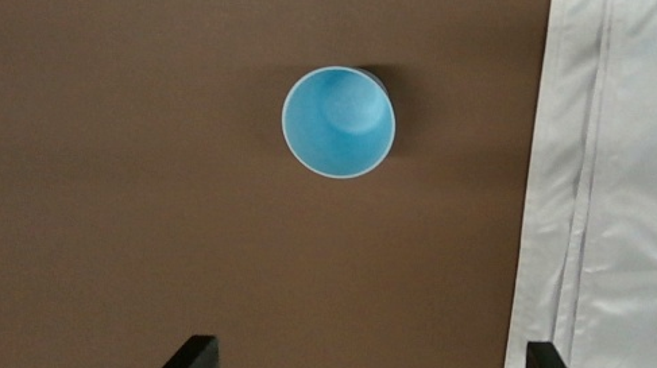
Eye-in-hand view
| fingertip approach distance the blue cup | 10.8 inches |
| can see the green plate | N |
